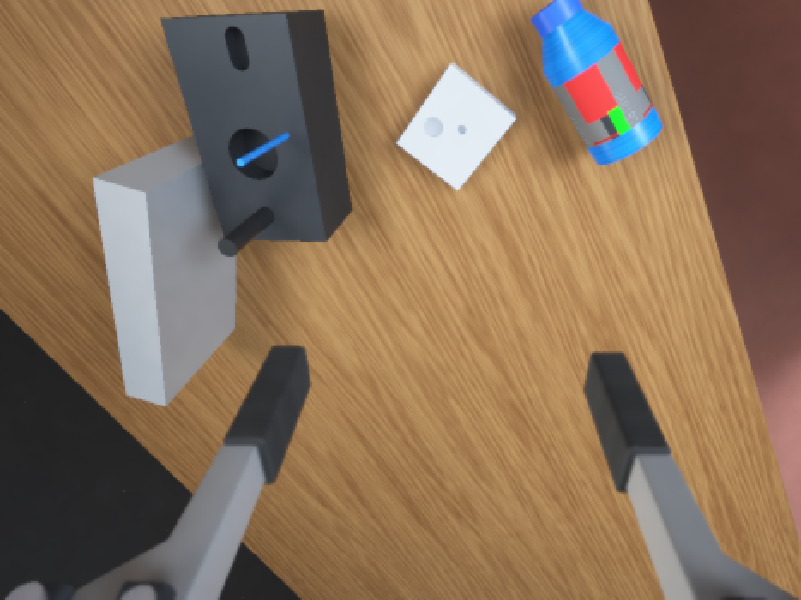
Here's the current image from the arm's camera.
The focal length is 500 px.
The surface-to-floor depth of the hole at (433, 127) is 0.2 inches.
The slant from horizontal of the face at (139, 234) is 1 deg.
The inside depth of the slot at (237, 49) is 0.5 inches.
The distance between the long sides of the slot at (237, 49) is 0.5 inches.
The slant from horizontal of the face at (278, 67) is 0 deg.
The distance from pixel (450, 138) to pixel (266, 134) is 5.2 inches.
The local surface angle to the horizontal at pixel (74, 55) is 0 deg.
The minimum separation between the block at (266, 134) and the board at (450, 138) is 1.9 inches.
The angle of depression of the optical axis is 55 deg.
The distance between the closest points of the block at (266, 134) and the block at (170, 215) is 0.4 inches.
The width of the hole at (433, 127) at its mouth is 0.6 inches.
